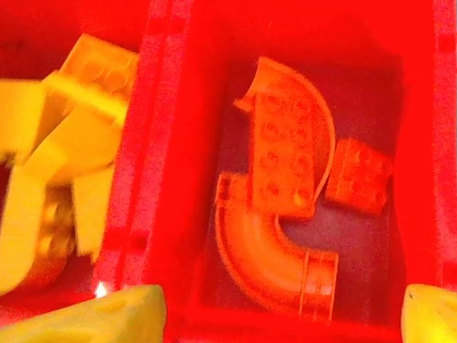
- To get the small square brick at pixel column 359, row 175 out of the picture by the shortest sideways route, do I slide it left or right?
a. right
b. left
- a. right
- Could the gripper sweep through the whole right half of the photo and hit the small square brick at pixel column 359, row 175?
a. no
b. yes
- b. yes
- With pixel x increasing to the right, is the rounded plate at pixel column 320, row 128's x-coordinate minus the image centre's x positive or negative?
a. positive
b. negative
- a. positive
